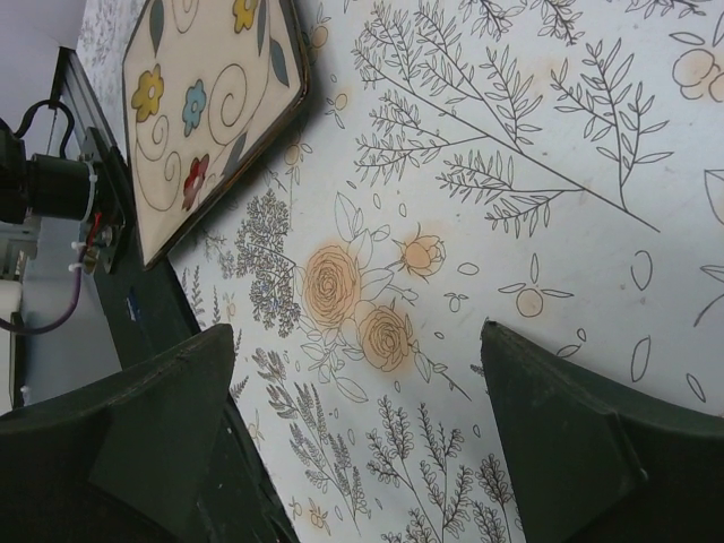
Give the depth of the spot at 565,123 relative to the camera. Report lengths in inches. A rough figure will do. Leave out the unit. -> 5
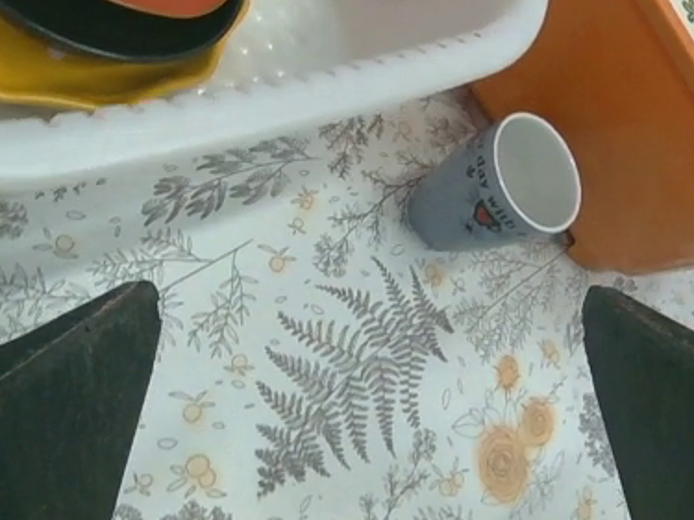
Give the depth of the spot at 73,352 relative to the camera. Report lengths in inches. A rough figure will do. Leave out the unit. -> 4
